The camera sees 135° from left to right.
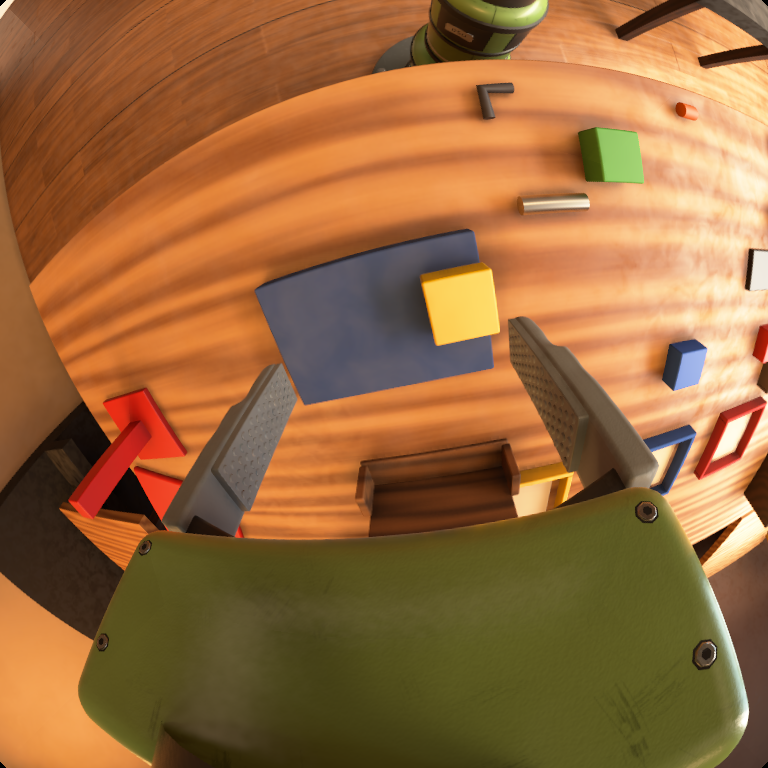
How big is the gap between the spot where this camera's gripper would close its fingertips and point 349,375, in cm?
14.3

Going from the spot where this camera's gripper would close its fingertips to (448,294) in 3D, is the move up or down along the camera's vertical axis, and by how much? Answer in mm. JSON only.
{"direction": "up", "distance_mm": 52}

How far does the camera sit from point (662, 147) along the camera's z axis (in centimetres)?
16.2

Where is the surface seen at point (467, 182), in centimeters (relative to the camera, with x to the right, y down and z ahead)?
(6.4, -15.6, 21.2)

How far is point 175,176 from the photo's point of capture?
0.207m

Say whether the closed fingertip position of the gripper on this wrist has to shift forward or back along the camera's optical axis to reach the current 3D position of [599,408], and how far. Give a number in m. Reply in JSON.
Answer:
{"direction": "back", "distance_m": 0.074}

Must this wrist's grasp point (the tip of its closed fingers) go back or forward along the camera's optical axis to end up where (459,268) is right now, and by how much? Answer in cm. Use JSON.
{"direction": "forward", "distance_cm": 7.6}

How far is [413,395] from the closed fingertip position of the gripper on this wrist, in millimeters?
176

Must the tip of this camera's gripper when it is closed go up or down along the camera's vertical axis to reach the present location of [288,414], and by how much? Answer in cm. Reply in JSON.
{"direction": "down", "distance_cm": 2.4}

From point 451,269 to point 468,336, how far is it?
5.1 centimetres

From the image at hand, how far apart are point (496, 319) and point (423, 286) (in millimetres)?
59

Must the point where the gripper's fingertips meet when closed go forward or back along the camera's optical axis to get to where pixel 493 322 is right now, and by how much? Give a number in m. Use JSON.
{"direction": "forward", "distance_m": 0.078}

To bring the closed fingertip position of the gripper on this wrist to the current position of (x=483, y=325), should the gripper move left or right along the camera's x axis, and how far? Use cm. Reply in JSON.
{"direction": "right", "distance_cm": 6.7}

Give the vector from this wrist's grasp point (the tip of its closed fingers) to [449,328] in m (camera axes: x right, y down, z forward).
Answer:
(0.042, -0.030, 0.083)

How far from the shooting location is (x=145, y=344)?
0.300 meters

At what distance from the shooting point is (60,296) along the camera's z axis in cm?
26.5

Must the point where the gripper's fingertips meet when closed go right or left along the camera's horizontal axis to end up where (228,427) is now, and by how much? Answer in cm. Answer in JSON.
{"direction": "left", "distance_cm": 6.2}

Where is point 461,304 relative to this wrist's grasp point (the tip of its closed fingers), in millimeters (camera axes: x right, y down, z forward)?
(49, -46, 73)

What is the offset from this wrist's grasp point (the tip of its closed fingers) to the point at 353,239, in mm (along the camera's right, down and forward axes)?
(-29, -106, 96)

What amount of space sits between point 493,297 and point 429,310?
0.047 m
